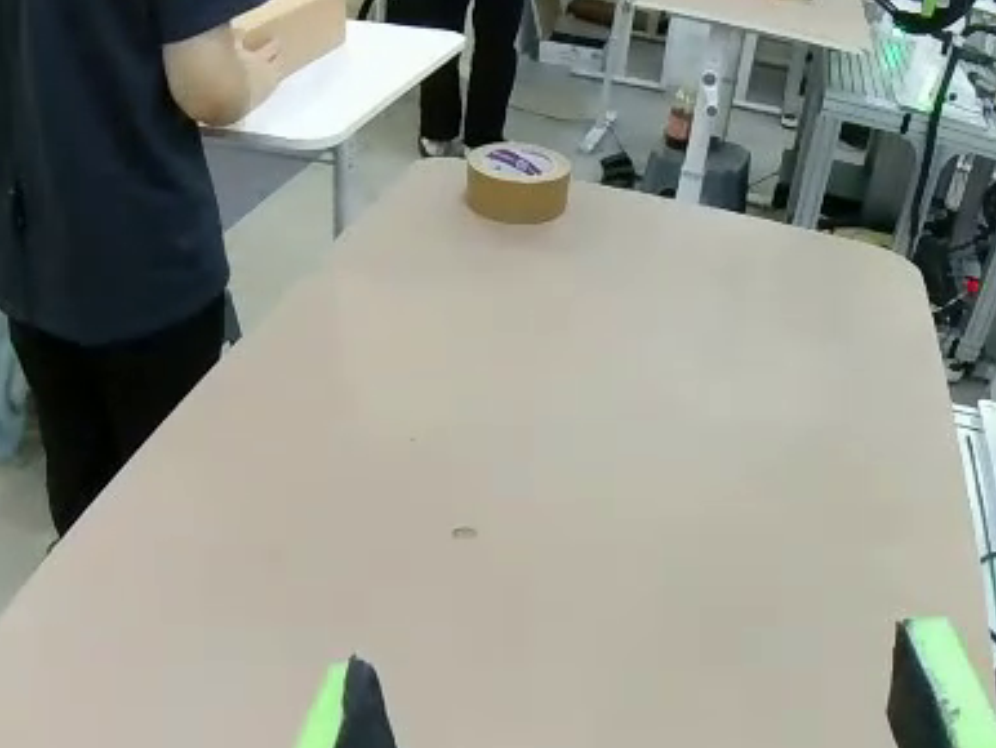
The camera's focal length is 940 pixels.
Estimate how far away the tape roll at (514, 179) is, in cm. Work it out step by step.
Actual size ≈ 11.1 cm
Opposite edges: (468, 183), (568, 183)
Size in the image = 568 − 468 = 100 px
Distance = focal length × actual size / size in the image = 940 × 11.1 / 100 = 104.3 cm
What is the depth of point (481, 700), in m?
0.52
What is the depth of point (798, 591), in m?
0.62
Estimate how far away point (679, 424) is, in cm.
76.6
